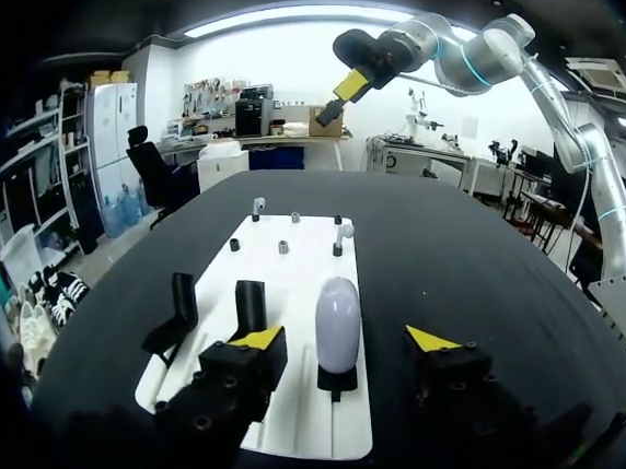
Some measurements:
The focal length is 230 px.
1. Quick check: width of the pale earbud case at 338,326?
From the image, the width of the pale earbud case at 338,326 is estimated at 2.2 centimetres.
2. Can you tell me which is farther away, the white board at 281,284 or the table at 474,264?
Between the white board at 281,284 and the table at 474,264, the object deeper in the scene is the table.
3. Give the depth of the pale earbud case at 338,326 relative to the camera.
The pale earbud case at 338,326 sits 10.5 centimetres from the camera.
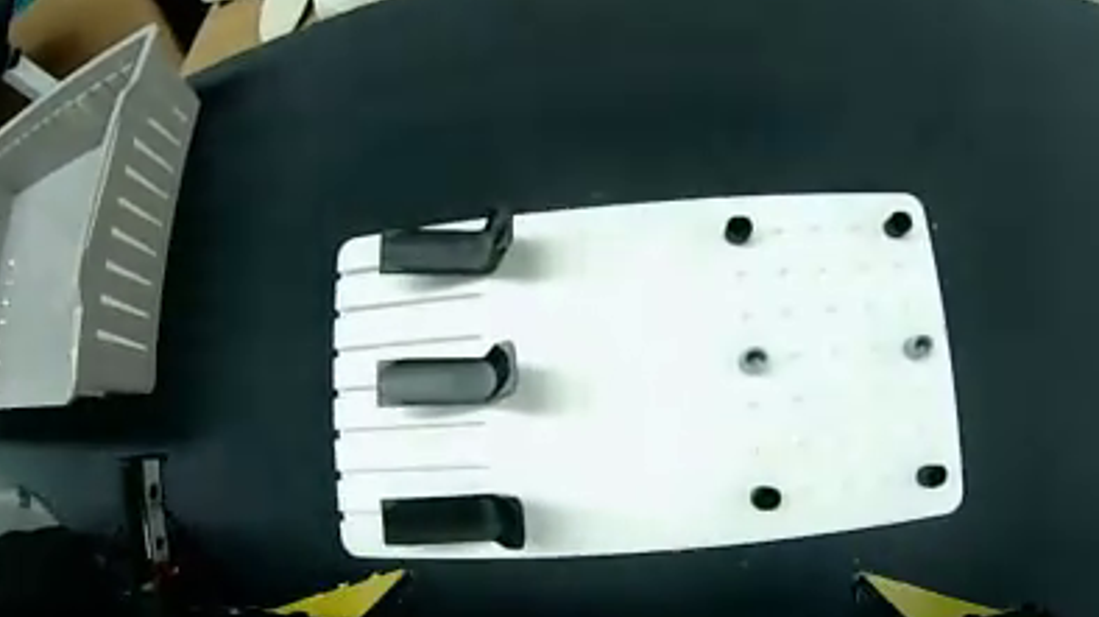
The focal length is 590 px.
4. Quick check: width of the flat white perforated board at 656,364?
From the image, the width of the flat white perforated board at 656,364 is estimated at 16.0 centimetres.
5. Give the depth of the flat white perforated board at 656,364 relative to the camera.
The flat white perforated board at 656,364 sits 26.0 centimetres from the camera.
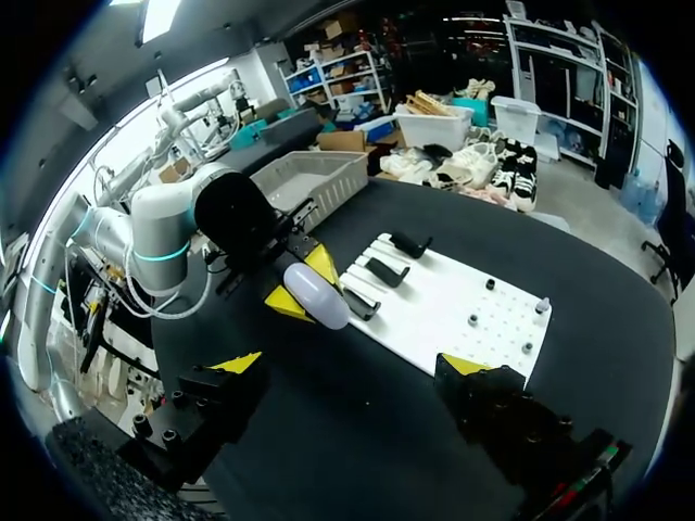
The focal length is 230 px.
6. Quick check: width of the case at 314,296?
From the image, the width of the case at 314,296 is estimated at 2.3 centimetres.
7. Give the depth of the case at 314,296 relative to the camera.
The case at 314,296 sits 14.3 centimetres from the camera.
